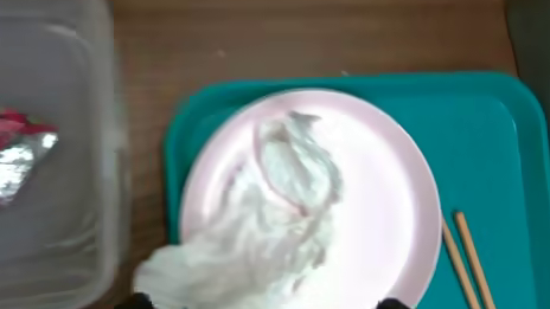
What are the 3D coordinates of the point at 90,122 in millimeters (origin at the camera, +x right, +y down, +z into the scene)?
(-125, -22, 259)

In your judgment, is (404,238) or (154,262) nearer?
(154,262)

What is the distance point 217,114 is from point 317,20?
0.357 feet

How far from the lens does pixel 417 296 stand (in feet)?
0.893

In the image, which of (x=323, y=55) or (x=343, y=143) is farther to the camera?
(x=323, y=55)

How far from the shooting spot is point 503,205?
0.320 m

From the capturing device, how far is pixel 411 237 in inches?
11.36

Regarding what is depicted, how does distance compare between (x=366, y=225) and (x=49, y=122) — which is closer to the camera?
(x=49, y=122)

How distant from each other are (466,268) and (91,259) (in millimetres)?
281

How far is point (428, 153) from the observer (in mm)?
310

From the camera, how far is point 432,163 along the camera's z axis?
0.309 m

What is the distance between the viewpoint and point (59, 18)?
26.4 cm

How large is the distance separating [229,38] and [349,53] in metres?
0.094

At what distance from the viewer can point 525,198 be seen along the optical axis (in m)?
0.325

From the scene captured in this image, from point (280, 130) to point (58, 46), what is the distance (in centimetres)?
16.1

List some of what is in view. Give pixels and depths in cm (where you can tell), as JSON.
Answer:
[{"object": "crumpled white napkin", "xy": [260, 242], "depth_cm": 26.1}, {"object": "white-pinkish plate", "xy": [390, 188], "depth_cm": 29.2}, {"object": "clear tub", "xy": [64, 283]}]

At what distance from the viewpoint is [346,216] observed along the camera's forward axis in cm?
28.4

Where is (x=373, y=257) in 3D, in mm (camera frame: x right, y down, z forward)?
(74, 77, 285)
